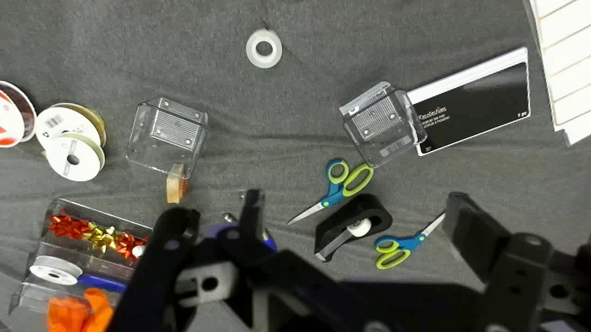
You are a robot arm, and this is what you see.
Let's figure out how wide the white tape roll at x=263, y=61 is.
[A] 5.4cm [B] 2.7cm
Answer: [A] 5.4cm
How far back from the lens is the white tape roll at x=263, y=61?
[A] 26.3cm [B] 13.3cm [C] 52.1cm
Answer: [C] 52.1cm
